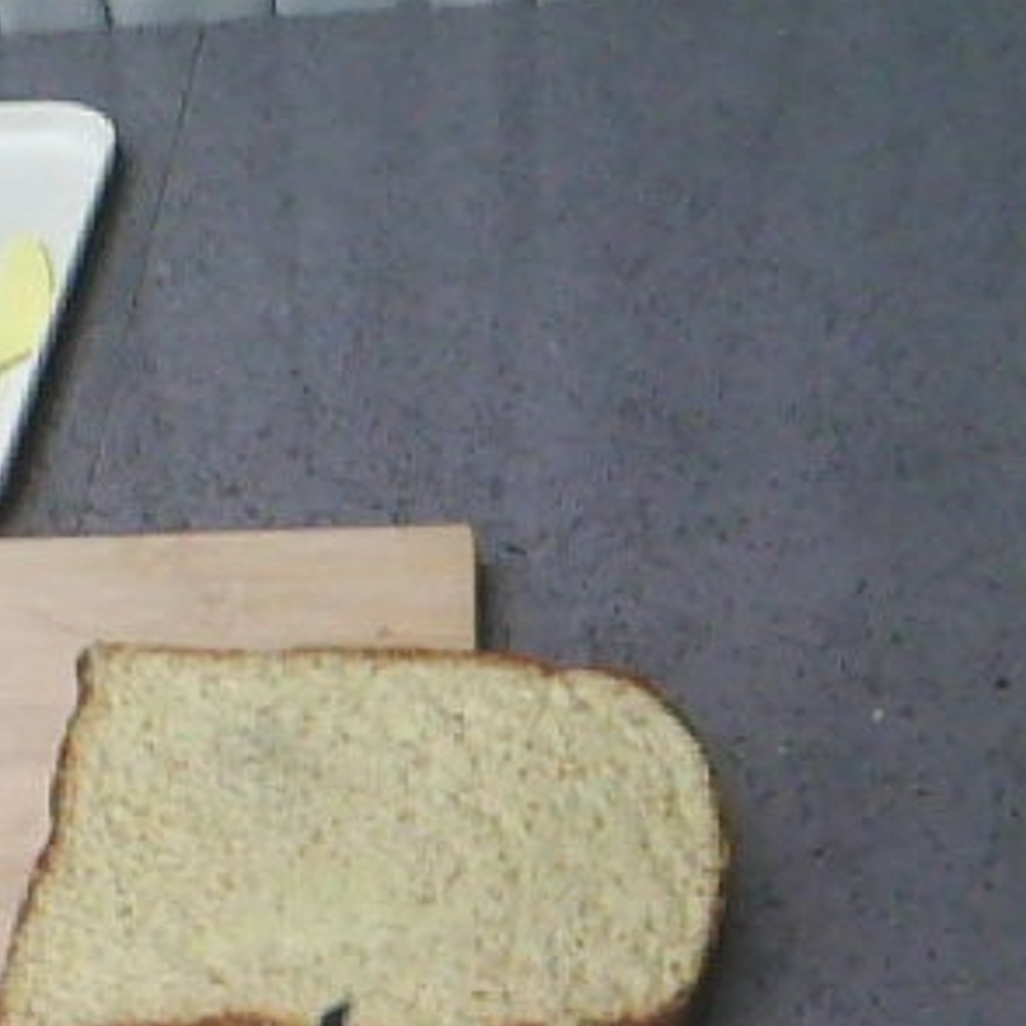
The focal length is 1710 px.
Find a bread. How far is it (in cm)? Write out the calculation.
Location: (458, 842)
Endpoints: (36, 874), (724, 874)
Span in the image = 724 − 36 = 688 px
Physical span ≈ 13.9 cm
Distance = focal length × physical span / span in the image = 1710 × 13.9 / 688 = 34.5 cm
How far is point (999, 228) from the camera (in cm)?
54.7
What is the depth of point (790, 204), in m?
0.569
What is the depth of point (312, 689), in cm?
38.5
